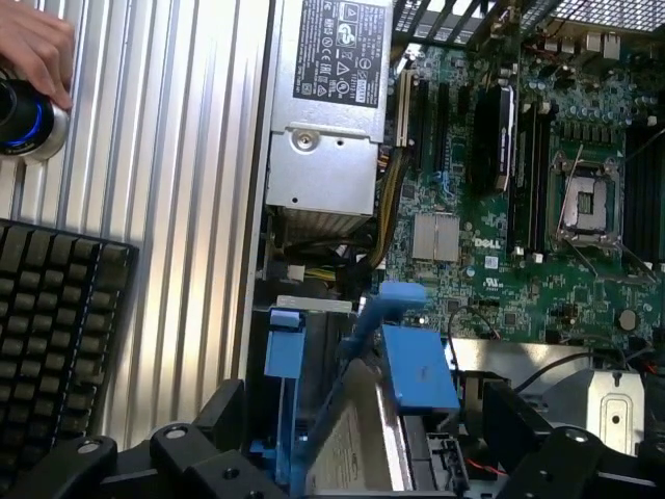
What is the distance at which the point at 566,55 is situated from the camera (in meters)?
0.406

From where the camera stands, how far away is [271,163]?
23.5cm

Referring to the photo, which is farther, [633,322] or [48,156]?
[633,322]

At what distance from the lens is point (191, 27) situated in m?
0.405

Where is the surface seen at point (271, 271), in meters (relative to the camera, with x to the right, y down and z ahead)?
(-0.039, 0.011, 0.263)

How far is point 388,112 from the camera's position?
15.38 inches

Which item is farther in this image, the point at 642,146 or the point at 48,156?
the point at 642,146

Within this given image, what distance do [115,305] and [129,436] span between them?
12.7 cm

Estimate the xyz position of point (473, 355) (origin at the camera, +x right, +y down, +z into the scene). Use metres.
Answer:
(0.137, 0.098, 0.395)

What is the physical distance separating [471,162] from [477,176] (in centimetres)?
2.6

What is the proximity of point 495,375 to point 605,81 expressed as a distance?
0.332 metres

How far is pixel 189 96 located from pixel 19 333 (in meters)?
0.261

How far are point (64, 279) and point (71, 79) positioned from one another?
0.196 meters

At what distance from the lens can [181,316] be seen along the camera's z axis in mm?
389

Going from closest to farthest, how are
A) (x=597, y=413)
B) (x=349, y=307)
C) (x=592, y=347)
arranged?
1. (x=349, y=307)
2. (x=597, y=413)
3. (x=592, y=347)

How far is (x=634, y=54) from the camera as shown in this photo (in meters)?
0.420

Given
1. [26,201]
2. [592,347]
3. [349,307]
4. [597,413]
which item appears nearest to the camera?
[349,307]

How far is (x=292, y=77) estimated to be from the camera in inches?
9.36

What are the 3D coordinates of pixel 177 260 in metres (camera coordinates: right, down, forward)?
(-0.148, 0.006, 0.391)

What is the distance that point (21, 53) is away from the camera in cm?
34.2

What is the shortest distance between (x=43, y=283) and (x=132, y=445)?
0.552 ft

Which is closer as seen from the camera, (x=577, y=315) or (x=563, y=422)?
(x=563, y=422)

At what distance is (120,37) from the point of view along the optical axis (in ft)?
1.303
